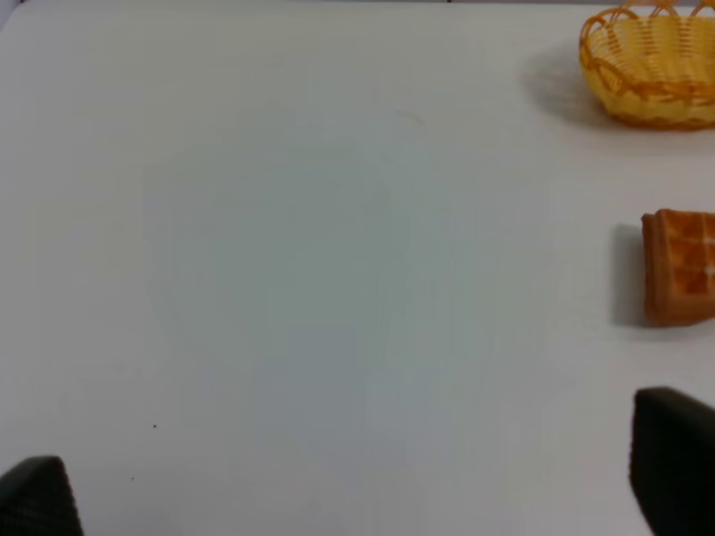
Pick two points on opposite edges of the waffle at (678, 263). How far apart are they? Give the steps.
Real span ≈ 6.1 cm
Edges: (678, 211), (678, 324)
Apparent span = 324 − 211 = 113 px
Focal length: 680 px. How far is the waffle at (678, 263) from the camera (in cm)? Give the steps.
Distance from the camera = focal length × real span ÷ apparent span = 680 × 6.1 ÷ 113 = 36.7 cm
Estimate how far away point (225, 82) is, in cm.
49.9
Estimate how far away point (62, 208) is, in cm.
40.9
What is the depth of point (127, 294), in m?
0.37
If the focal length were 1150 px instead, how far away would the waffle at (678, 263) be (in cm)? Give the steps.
Distance from the camera = focal length × real span ÷ apparent span = 1150 × 6.1 ÷ 113 = 62.1 cm
